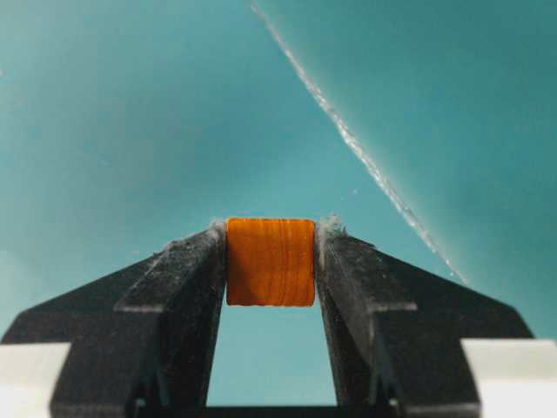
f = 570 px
Q: Point [449, 290] vs the orange block at [271, 260]: is the first one farther from the camera? Return a boolean.
A: False
Q: Point [363, 82] is how far from the orange block at [271, 260] (millimetres)? Roughly is fine.
A: 195 mm
Q: Is the distance from the camera to point [21, 17] smaller than the distance from the camera to point [99, 299]? Return a boolean.
A: False
Q: Of the two, point [193, 249] and point [318, 342], which one is farther back?
A: Point [318, 342]
Q: Not the pixel distance, the real one: how far is point [99, 299] from point [208, 264] (millimetres)? Roughly is fine.
A: 31 mm
